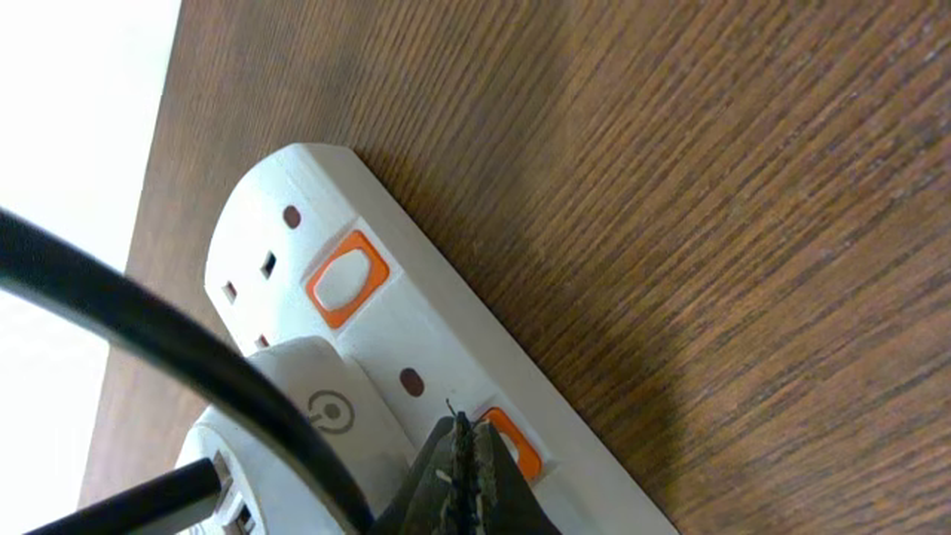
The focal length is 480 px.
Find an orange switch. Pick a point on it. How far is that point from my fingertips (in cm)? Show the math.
Where the fingertips would meet: at (470, 444), depth ≈ 9.5 cm
Orange switch: at (351, 274), depth ≈ 11.5 cm
Ahead = object depth - fingertip depth = 11.5 - 9.5 = 2.0 cm
Right of the fingertips ≈ -2.8 cm
Down from the fingertips ≈ -3.3 cm
Distance = √(ahead² + right² + down²) = √(2.0² + (-2.8)² + (-3.3)²) = 4.8 cm
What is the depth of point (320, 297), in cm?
11.8
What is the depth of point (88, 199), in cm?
22.7
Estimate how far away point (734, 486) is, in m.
0.092
